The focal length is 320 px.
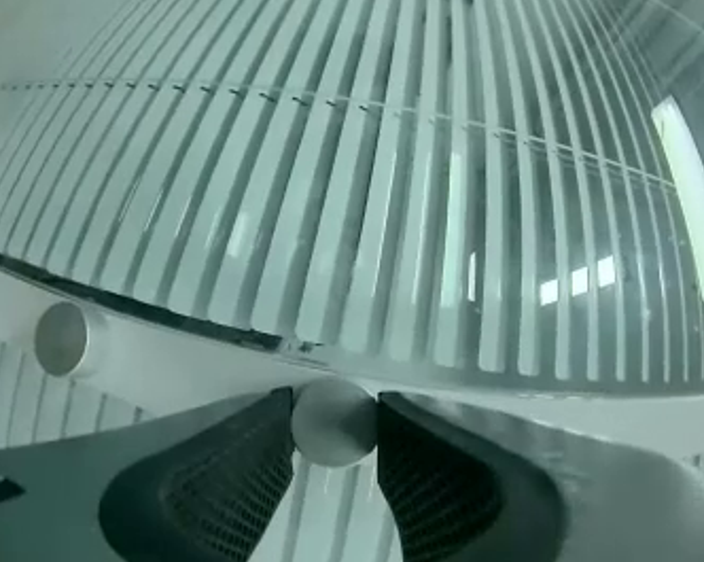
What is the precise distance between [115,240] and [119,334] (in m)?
0.077

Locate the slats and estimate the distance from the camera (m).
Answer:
[391,113], 0.186 m

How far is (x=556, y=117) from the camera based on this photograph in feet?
0.636

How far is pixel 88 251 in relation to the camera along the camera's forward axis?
156mm

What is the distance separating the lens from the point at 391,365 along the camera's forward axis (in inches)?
6.01

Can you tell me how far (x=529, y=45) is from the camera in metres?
0.211

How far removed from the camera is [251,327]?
15.5cm

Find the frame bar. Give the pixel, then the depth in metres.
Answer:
(181,342), 0.117 metres

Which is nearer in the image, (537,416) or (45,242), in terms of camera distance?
(537,416)

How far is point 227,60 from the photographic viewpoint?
0.192m

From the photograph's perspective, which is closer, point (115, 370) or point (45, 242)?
point (115, 370)

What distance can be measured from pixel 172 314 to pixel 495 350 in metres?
0.166

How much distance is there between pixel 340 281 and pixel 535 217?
121 mm

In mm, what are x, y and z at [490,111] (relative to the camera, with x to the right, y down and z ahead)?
(97, -112, 191)

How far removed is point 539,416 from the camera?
0.383ft

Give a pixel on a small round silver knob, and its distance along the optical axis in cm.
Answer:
(331,418), 11.4 cm

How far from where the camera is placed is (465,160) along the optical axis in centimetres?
18.1

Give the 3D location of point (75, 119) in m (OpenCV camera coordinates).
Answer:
(-0.212, -0.116, 0.174)

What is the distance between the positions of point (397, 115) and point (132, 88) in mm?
201

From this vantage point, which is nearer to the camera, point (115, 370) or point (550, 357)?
point (115, 370)
